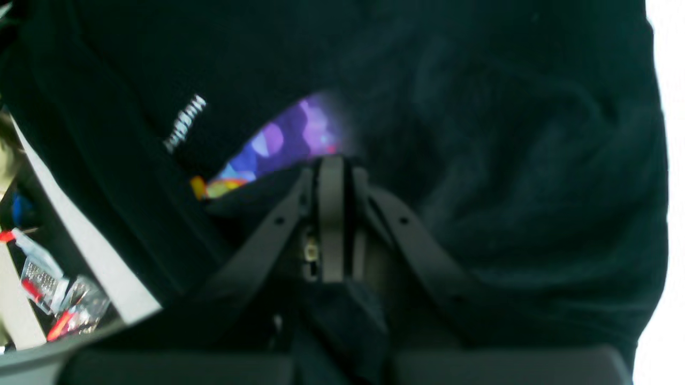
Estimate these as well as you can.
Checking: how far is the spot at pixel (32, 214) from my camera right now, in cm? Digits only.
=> 58.3
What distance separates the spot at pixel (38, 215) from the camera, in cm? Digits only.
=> 58.2
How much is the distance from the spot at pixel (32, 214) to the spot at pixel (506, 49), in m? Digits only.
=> 0.847
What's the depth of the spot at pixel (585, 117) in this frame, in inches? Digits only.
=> 7.2
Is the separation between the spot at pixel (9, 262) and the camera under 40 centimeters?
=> No.
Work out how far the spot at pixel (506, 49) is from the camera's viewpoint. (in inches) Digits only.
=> 7.9
